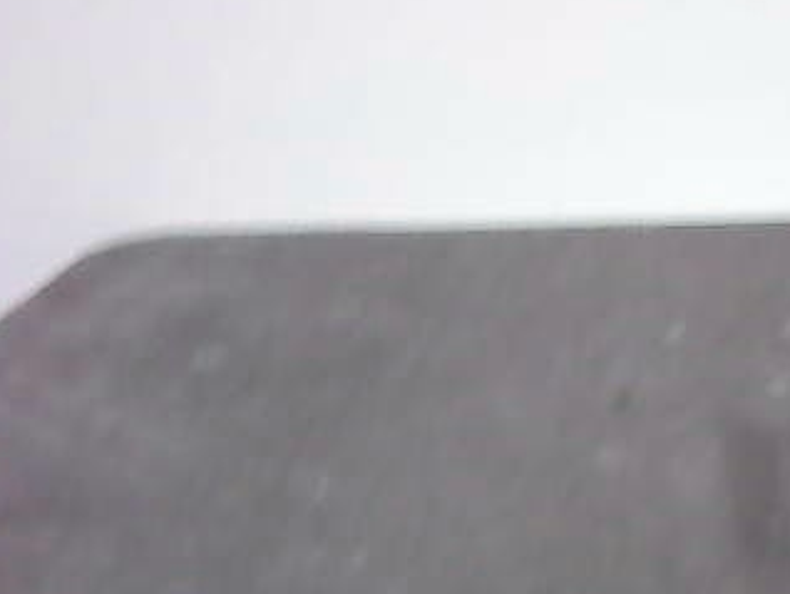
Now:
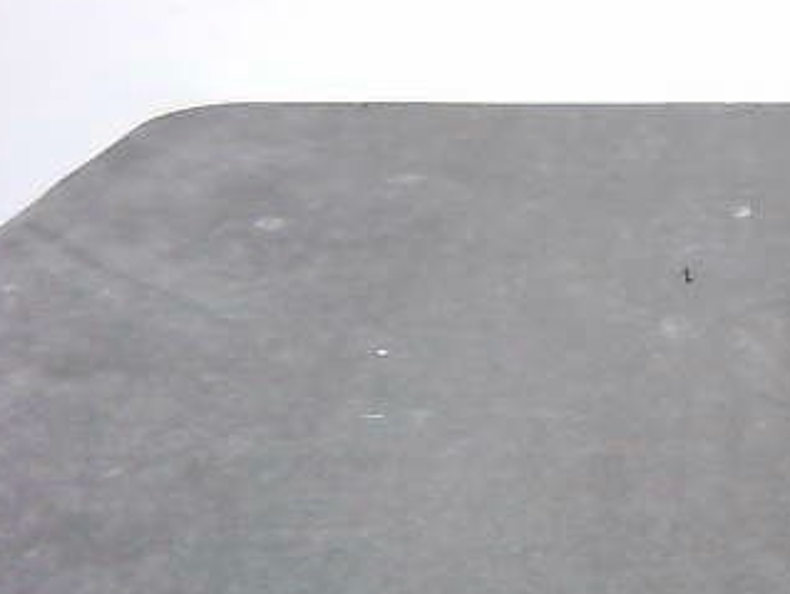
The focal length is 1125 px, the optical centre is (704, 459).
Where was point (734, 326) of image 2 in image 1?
[668, 452]
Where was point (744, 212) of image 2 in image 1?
[676, 334]
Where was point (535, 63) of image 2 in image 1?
[472, 188]
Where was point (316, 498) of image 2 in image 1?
out of view
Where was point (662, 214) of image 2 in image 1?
[597, 338]
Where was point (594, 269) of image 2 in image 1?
[532, 397]
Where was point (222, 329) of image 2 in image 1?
[161, 471]
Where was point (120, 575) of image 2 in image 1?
out of view
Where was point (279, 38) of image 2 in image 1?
[219, 170]
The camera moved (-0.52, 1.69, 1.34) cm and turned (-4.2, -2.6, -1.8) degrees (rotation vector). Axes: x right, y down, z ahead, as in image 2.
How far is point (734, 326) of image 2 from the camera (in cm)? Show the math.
Match in image 1: (668, 452)
Lens distortion: small
With the camera's turn undone = (668, 452) rotated by (4.2, 2.6, 1.8) degrees = (721, 369)
Parallax in y = 369 - 326 = 43 px
Pixels from centre = 369 - 459 = -90 px
Depth = (focal length * move down - pixels from centre * move ahead) / parallax = (1125 * 1.69 - (-90) * 1.34) / 43 = (1901.25 - (-120.6)) / 43 = 2021.85 / 43 = 47.0 cm
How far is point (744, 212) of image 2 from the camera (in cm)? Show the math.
Match in image 1: (676, 334)
Lens distortion: small
With the camera's turn undone = (676, 334) rotated by (4.2, 2.6, 1.8) degrees = (732, 250)
Parallax in y = 250 - 212 = 38 px
Pixels from centre = 250 - 459 = -209 px
Depth = (focal length * move down - pixels from centre * move ahead) / parallax = (1125 * 1.69 - (-209) * 1.34) / 38 = (1901.25 - (-280.06)) / 38 = 2181.31 / 38 = 57.4 cm
